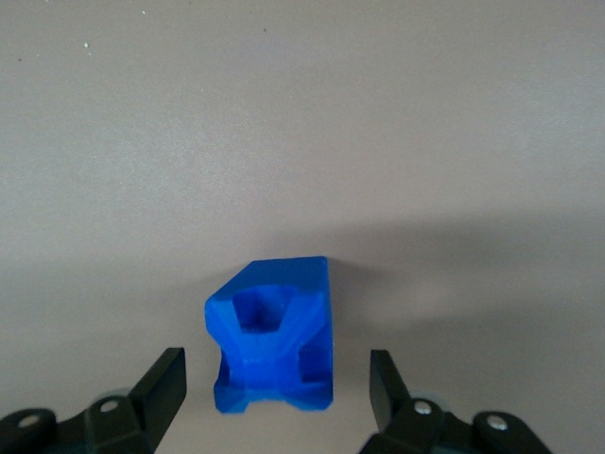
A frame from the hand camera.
The surface at <394, 352> lies at roughly 21.6 centimetres from the camera.
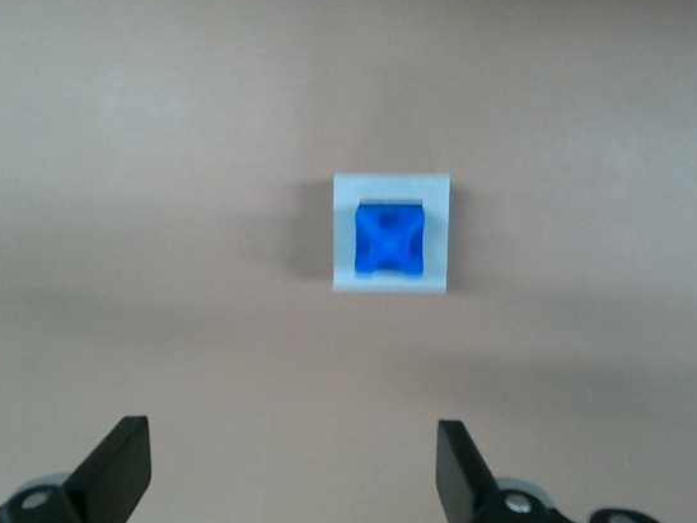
The surface at <350, 0> lies at roughly 44.7 centimetres from the camera.
